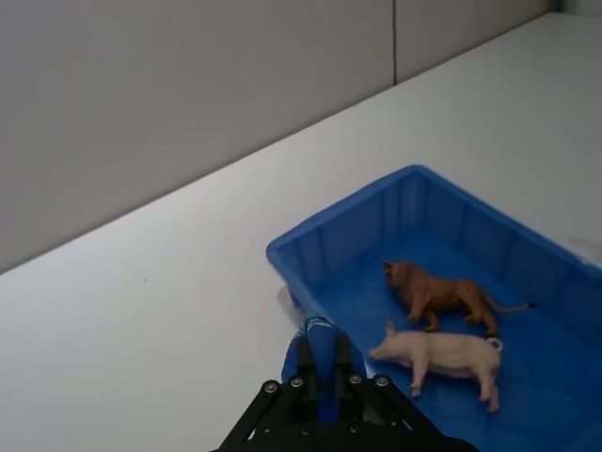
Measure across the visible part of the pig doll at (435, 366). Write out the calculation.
Physical size ≈ 8.9 cm
Opposite edges: (368, 355), (497, 376)
Size in pixels = √((497 - 368)² + (376 - 355)²) = 131 px
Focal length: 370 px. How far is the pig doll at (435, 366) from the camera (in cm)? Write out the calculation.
Distance from the camera = focal length · physical size / size in pixels = 370 · 8.9 / 131 = 25.1 cm
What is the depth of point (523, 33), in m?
0.72
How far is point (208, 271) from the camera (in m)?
0.40
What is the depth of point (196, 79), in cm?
47.0
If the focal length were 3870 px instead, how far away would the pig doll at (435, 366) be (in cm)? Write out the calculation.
Distance from the camera = focal length · physical size / size in pixels = 3870 · 8.9 / 131 = 262.9 cm
